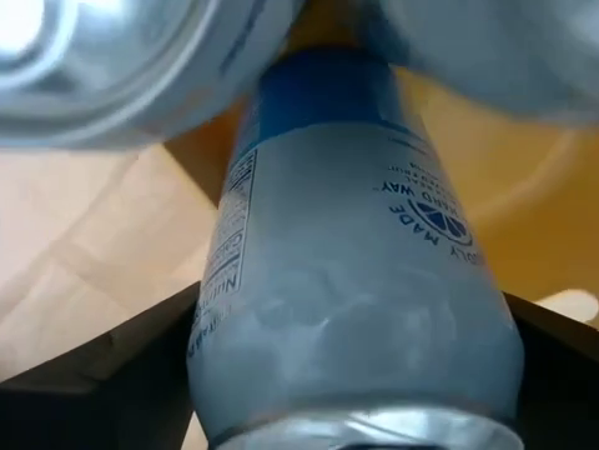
Measure how far the spot at (366, 95) and the silver-and-blue soda can seen at (345, 250) are from each other. Report lengths in millimeters.

54mm

Please tell me the depth of the silver-and-blue soda can seen at (345, 250) as seen from the camera. Report lengths in millimeters.

70mm

For the log: distance between the spot at (117, 381) and the spot at (141, 286)? Report lengths in millimeters.

160mm

Would the spot at (141, 286) be farther from the viewpoint than the spot at (366, 95)?

yes

The spot at (124, 210) and the spot at (117, 381): which is further from the camera?

the spot at (124, 210)

